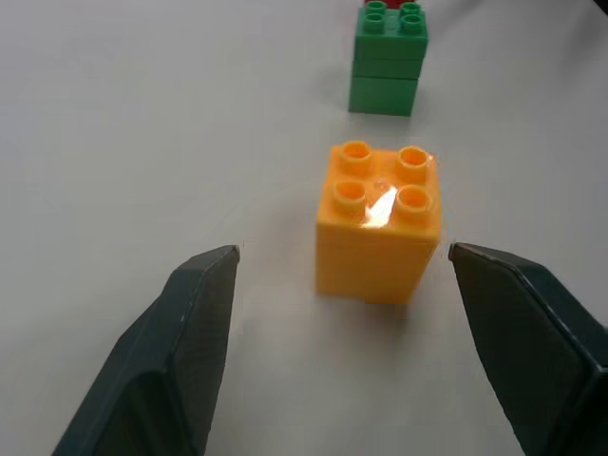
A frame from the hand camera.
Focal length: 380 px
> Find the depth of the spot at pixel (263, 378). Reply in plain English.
From where the picture was taken, the spot at pixel (263, 378) is about 100 mm away.
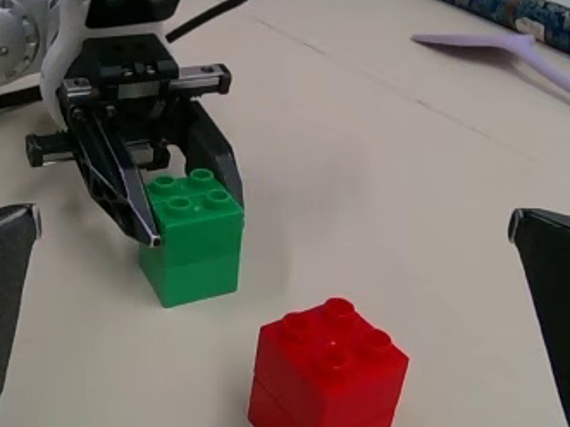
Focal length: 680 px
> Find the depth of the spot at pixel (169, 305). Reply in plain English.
From where the picture was taken, the spot at pixel (169, 305) is about 258 mm away.
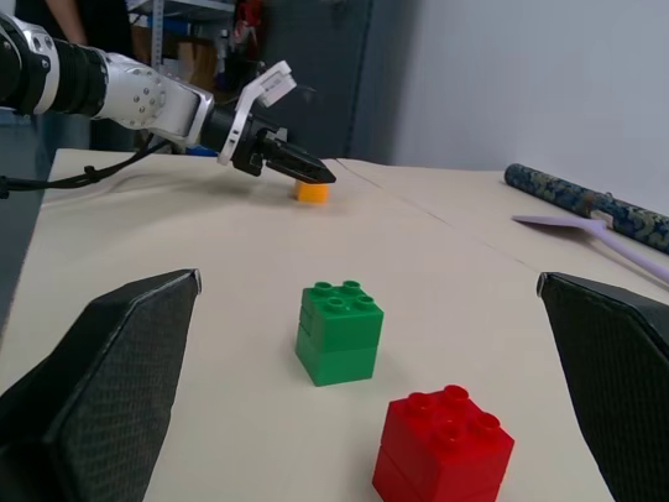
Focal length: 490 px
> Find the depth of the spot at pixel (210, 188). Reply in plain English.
From where the picture was taken, the spot at pixel (210, 188) is about 525 mm away.
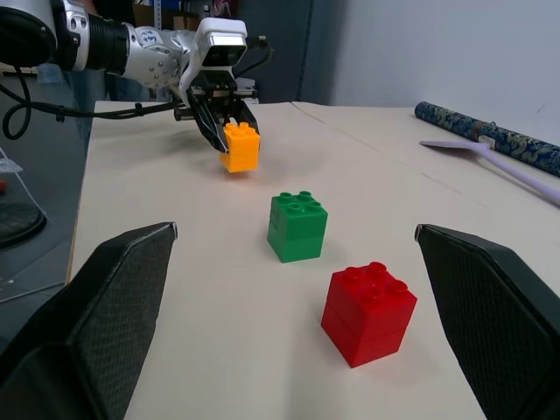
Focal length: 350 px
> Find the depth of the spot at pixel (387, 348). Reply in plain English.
From where the picture was taken, the spot at pixel (387, 348) is about 177 mm away.
